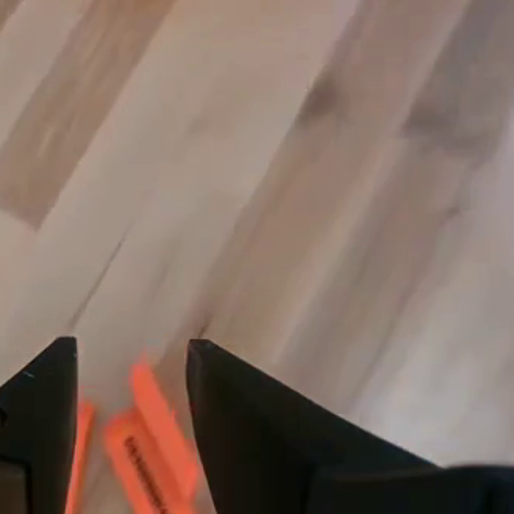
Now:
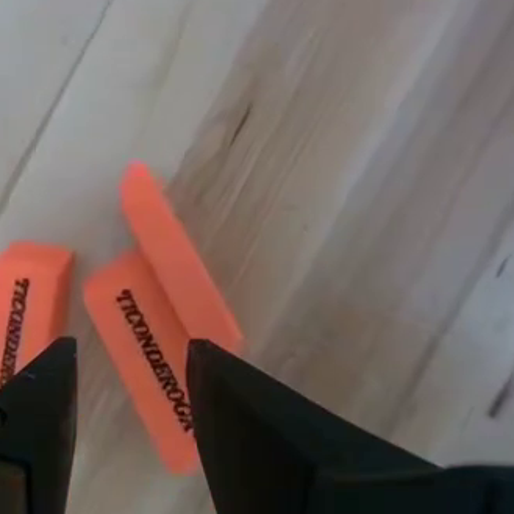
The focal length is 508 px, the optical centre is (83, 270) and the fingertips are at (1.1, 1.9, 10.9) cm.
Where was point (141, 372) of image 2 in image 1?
[139, 494]
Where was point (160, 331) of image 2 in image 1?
[151, 466]
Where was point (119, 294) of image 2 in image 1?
[125, 439]
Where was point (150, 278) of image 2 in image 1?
[145, 431]
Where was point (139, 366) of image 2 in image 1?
[138, 490]
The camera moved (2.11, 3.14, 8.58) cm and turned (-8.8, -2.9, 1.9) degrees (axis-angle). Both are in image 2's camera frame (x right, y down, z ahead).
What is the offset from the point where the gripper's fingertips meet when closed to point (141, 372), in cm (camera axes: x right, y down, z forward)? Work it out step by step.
Match in image 1: (139, 494)
Lens distortion: small
Without the rotation = (139, 494) rotated by (8.8, 2.9, -1.9) degrees = (167, 405)
Shift in y = 405 - 372 = 33 px
Pixels from centre = 405 - 270 = 135 px
Depth = (focal length × move down - pixels from centre × move ahead) / shift = (508 × 3.14 - 135 × 8.58) / 33 = (1595.12 - 1158.3) / 33 = 436.82 / 33 = 13.2 cm
Right of the camera = (x - centre x) × depth / focal length = (141 - 83) × 13.2 / 508 = 1.5 cm
Down from the camera = (y - centre y) × depth / focal length = (372 - 270) × 13.2 / 508 = 2.7 cm
Offset = (right, down, depth) - fingertips = (1.5, 2.7, 13.2) - (1.1, 1.9, 10.9) = (0.4, 0.8, 2.3) cm
Between the fingers? no
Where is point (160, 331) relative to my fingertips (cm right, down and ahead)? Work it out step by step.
Match in image 1: (151, 466)
Lens distortion: small
Without the rotation = (151, 466) rotated by (8.8, 2.9, -1.9) degrees = (179, 379)
Shift in y = 379 - 331 = 48 px
Pixels from centre = 379 - 270 = 109 px
Depth = (focal length × move down - pixels from centre × move ahead) / shift = (508 × 3.14 - 109 × 8.58) / 48 = (1595.12 - 935.22) / 48 = 659.9 / 48 = 13.7 cm
Right of the camera = (x - centre x) × depth / focal length = (160 - 83) × 13.7 / 508 = 2.1 cm
Down from the camera = (y - centre y) × depth / focal length = (331 - 270) × 13.7 / 508 = 1.6 cm
Offset = (right, down, depth) - fingertips = (2.1, 1.6, 13.7) - (1.1, 1.9, 10.9) = (1.0, -0.3, 2.8) cm
Between the fingers? no
